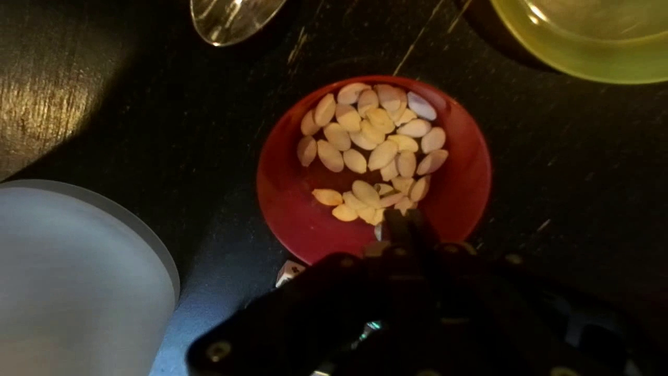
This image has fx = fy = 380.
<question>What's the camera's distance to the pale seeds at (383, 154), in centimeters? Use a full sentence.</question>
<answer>The z-distance from the camera to the pale seeds at (383, 154) is 21.9 cm.</answer>
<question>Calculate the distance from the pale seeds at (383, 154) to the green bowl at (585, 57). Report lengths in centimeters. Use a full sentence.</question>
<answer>The straight-line distance between the pale seeds at (383, 154) and the green bowl at (585, 57) is 11.3 cm.</answer>
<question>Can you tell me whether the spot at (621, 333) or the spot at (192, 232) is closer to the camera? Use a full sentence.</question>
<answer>Looking at the spot at (621, 333) and the spot at (192, 232), what sits nearer the lens is the spot at (621, 333).</answer>
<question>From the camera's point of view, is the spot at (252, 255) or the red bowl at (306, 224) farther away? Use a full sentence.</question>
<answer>Of the pair the red bowl at (306, 224) and the spot at (252, 255), the one farther out is the spot at (252, 255).</answer>
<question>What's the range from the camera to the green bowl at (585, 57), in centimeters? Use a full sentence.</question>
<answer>From where the picture was taken, the green bowl at (585, 57) is about 19.6 cm away.</answer>
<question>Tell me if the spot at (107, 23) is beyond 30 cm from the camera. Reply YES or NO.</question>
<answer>NO</answer>
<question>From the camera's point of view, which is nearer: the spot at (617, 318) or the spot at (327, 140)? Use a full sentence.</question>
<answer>Weighing the spot at (617, 318) against the spot at (327, 140) for camera distance, the nearer is the spot at (617, 318).</answer>
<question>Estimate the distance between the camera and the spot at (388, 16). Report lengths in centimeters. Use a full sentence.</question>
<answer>As far as I can tell, the spot at (388, 16) is 19.6 cm from the camera.</answer>
